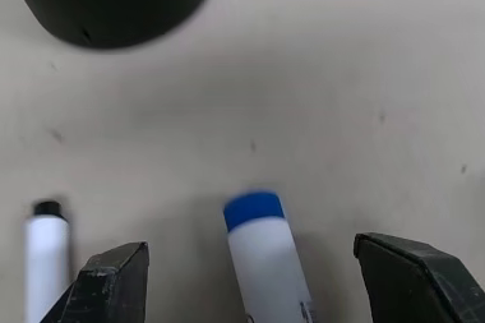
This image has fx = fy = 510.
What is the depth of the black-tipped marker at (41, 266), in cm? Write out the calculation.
Actual span ≈ 1.1 cm
Endpoints: (24, 266), (72, 266)
Span in pixels = 72 - 24 = 48 px
Depth = focal length × actual span / span in pixels = 510 × 1.1 / 48 = 11.7 cm
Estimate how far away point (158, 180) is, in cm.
13.2
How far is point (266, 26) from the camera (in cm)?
14.9
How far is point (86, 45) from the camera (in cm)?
15.4
